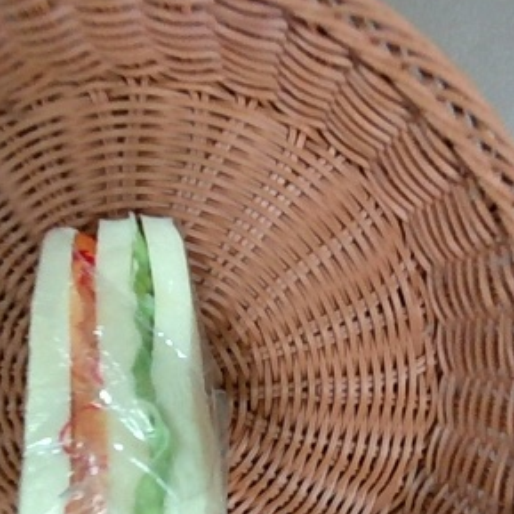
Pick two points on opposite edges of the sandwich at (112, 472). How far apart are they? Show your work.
Real span: about 5.6 cm
Edges: (22, 465), (224, 481)
Span in pixels = sqrt((224 - 22)^2 + (481 - 465)^2) = 203 px
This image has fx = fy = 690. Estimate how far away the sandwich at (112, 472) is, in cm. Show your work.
Distance = focal length * real span / span in pixels = 690 * 5.6 / 203 = 19.0 cm
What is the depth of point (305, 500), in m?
0.27
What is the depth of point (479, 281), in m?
0.23
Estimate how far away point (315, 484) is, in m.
0.27
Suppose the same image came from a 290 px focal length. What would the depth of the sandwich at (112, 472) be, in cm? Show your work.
Distance = focal length * real span / span in pixels = 290 * 5.6 / 203 = 8.0 cm
